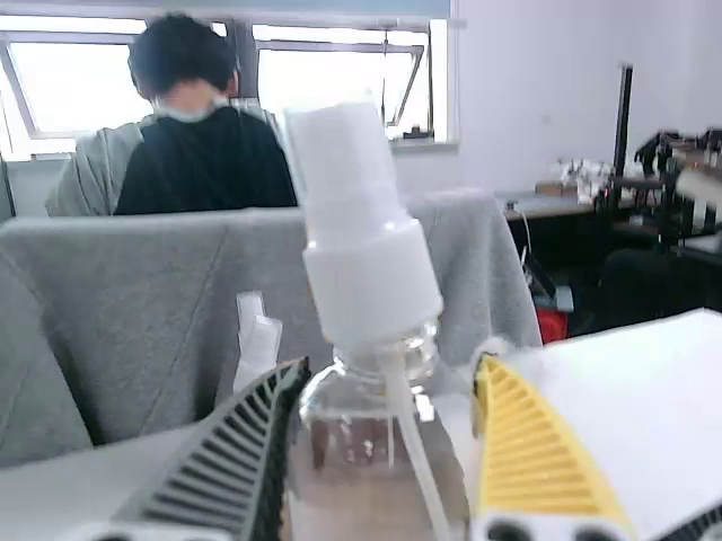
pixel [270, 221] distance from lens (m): 0.480
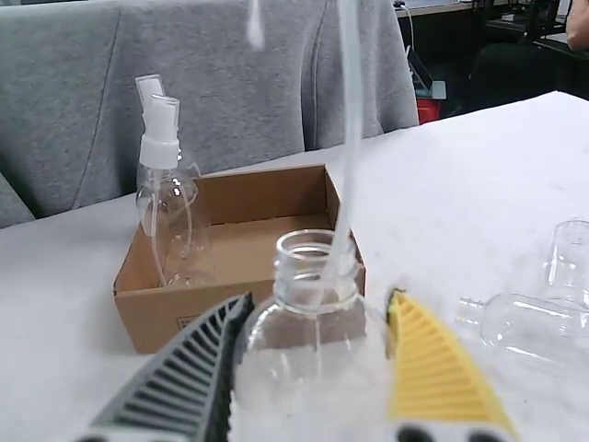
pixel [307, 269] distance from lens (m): 0.111
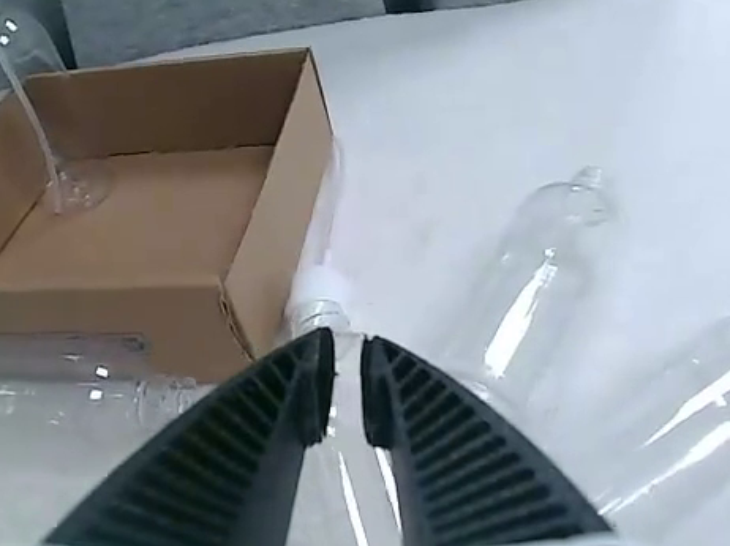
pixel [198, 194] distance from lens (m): 0.396
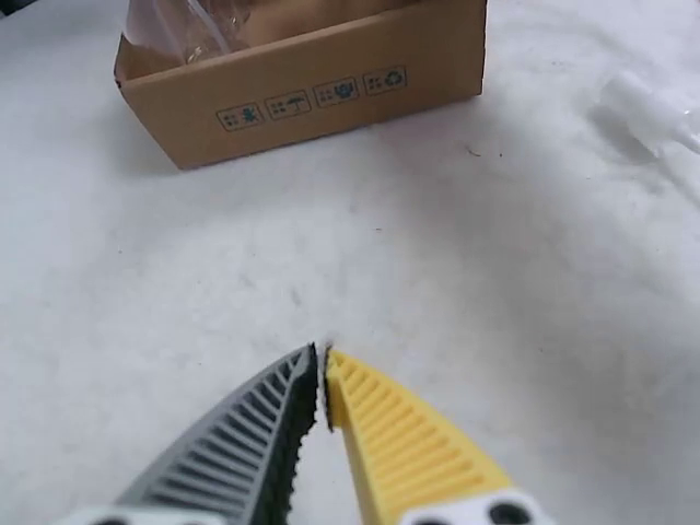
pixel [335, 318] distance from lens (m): 0.214
